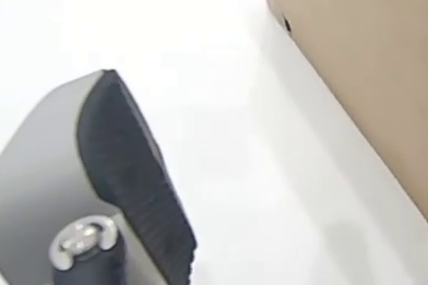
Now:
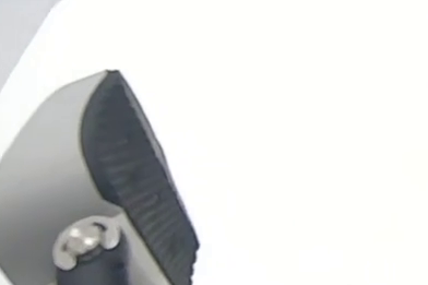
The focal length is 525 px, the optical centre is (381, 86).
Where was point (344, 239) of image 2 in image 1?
[159, 109]
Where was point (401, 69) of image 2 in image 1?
out of view
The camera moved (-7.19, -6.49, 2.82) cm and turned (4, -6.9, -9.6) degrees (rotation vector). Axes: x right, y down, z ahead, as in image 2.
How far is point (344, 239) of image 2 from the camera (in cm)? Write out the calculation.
Match in image 1: (159, 109)
Lens distortion: small
Corrected for the turn = (159, 109) rotated by (-4, 6.9, 9.6) degrees = (226, 113)
Disparity in y = 113 - 239 = -126 px
Pixels from centre = 113 - 86 = 27 px
Depth = (focal length · move down - pixels from centre · move ahead) / disparity = (525 · (-6.49) - 27 · 2.82) / (-126) = (-3407.25 - 76.14) / (-126) = -3483.39 / (-126) = 27.6 cm
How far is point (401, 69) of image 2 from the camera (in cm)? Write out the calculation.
Match in image 1: out of view, so can't triangulate
Depth ≈ 35.9 cm
